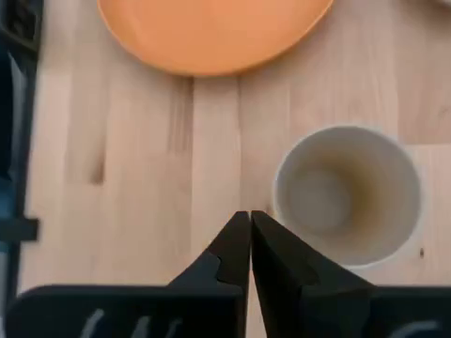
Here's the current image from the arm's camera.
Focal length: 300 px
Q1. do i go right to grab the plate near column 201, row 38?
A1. no

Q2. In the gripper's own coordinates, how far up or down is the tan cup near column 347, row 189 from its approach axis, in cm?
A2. It's 4.6cm down in the gripper's frame.

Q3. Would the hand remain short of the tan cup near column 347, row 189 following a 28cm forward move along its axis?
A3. no

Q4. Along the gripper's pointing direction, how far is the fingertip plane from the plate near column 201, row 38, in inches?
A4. Around 8.5in forward.

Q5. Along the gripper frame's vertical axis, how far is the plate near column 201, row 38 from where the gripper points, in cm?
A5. It's 7.3cm up.

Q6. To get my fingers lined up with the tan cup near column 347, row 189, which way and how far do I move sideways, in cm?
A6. Roughly 9.6cm right.

